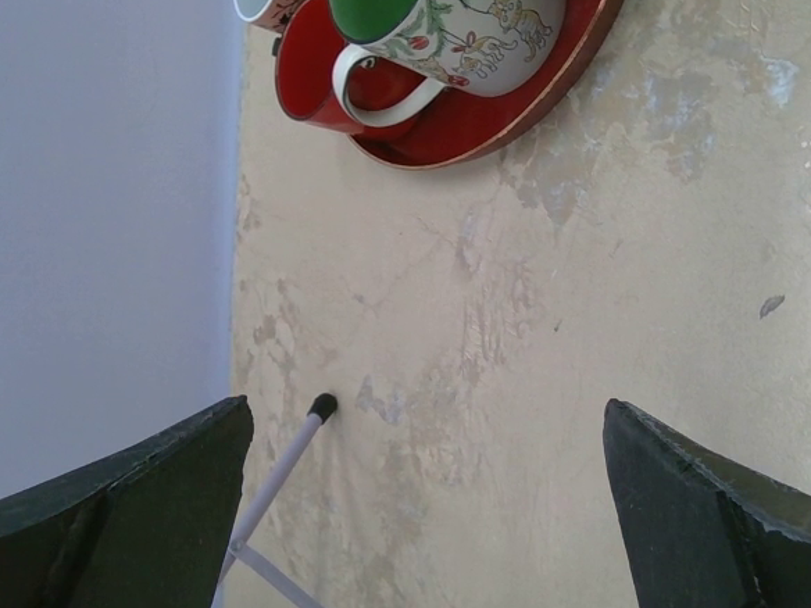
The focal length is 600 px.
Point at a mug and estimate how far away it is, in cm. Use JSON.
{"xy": [468, 28], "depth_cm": 33.2}
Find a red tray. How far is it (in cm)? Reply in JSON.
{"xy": [468, 125], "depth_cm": 42.4}
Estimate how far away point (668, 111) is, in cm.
33.0
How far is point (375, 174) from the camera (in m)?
0.50
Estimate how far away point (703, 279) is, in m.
0.32
